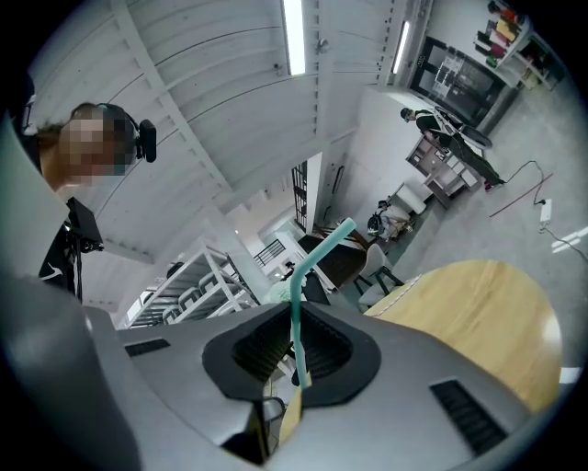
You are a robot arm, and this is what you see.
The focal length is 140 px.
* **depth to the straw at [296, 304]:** 11 cm
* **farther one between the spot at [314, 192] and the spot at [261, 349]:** the spot at [314, 192]
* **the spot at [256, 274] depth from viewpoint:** 172 cm
